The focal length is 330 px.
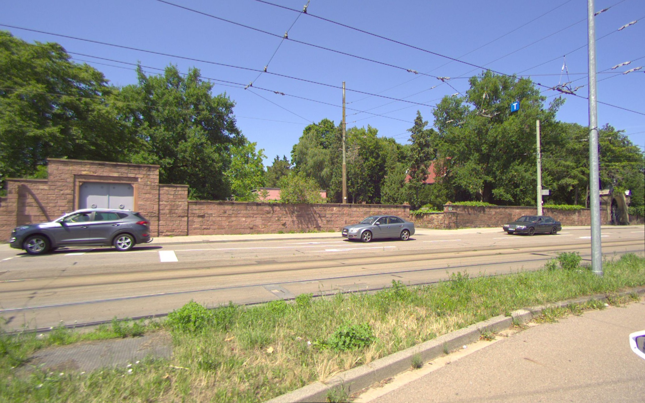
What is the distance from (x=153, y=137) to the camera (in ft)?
101

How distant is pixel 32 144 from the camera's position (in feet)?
59.3

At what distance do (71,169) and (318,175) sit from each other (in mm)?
36666

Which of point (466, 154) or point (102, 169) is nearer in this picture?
point (102, 169)

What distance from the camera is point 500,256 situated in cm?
1118

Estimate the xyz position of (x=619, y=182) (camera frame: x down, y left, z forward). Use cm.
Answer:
(-260, -3774, 4231)

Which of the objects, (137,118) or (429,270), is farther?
(137,118)

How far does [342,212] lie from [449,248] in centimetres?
1047

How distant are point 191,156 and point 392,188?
2544 cm

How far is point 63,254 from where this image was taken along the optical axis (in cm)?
1192

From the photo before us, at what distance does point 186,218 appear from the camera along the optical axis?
62.6 ft

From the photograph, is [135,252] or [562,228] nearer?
[135,252]

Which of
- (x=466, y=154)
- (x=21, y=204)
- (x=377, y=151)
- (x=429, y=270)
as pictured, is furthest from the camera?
(x=377, y=151)

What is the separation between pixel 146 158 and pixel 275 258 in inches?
951

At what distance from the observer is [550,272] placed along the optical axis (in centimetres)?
674

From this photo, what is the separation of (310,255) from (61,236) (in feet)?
30.0

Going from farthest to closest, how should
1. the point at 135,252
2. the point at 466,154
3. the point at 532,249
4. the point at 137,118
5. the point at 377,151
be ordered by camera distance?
the point at 377,151 > the point at 466,154 > the point at 137,118 > the point at 532,249 > the point at 135,252

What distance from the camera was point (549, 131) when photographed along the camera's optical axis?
43.9 m

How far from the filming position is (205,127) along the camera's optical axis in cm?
3564

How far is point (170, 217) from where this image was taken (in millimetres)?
18662

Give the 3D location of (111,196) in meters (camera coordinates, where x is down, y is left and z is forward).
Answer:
(-0.37, 11.42, 17.65)

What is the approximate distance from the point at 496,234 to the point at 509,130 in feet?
79.9

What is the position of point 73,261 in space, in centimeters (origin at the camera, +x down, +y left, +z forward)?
(172, 779, 1024)
